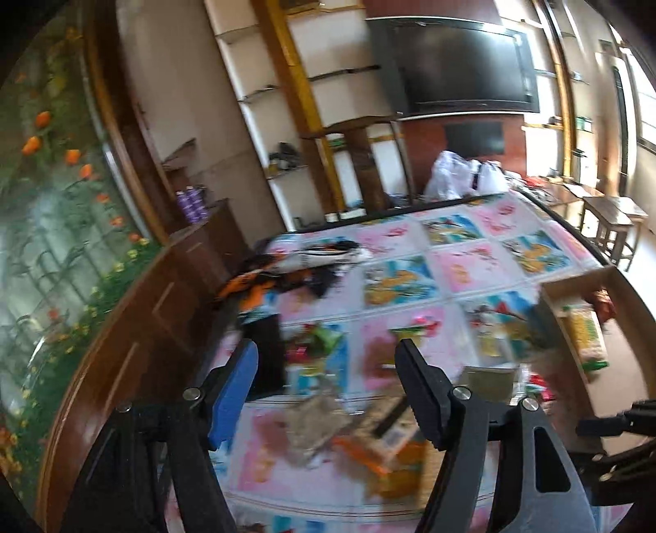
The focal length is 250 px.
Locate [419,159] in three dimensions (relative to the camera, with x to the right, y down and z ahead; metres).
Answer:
(0.606, -0.768, 1.454)

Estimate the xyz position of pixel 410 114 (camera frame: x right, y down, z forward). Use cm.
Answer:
(48.7, -94.2, 119.4)

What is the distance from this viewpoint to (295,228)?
5.533 ft

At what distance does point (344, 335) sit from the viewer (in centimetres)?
37.1

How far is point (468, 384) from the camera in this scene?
22.3 cm

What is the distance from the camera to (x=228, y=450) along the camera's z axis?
0.836ft

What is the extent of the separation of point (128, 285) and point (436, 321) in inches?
46.87

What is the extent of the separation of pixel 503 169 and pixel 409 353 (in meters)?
2.063

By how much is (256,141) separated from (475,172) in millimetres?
1297

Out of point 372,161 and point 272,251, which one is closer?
point 272,251

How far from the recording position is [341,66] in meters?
1.124

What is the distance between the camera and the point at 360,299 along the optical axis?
425 millimetres

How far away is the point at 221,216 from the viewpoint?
1.525 meters

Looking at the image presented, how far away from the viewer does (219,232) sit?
4.867 feet

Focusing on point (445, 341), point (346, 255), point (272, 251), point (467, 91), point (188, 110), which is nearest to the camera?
point (445, 341)

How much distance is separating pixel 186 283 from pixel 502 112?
7.520 ft

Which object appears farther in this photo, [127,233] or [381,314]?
[127,233]
